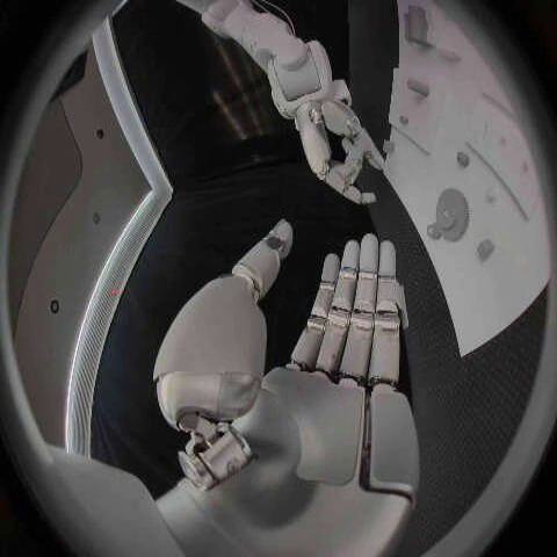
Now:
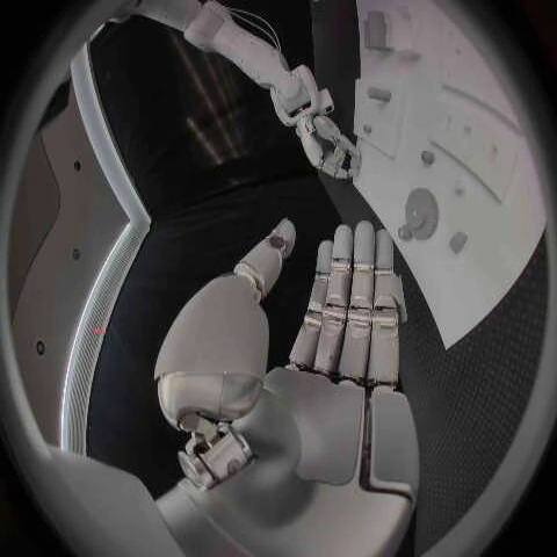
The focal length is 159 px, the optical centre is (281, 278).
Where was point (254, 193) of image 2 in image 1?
[278, 171]
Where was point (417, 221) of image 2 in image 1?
[447, 221]
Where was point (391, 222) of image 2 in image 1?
[421, 218]
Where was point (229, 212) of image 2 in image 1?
[251, 189]
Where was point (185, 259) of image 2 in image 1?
[204, 231]
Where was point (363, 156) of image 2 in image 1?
[397, 146]
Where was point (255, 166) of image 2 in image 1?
[281, 145]
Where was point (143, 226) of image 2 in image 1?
[165, 195]
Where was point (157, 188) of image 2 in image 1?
[179, 159]
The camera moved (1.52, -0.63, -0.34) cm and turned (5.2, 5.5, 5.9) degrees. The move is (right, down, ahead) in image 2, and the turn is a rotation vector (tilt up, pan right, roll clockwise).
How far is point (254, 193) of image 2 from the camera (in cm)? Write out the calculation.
Match in image 1: (278, 171)
Lens distortion: too large to triangulate
Estimated depth ≈ 131.9 cm
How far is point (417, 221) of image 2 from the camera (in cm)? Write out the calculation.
Match in image 1: (447, 221)
Lens distortion: too large to triangulate
Estimated depth ≈ 16.9 cm
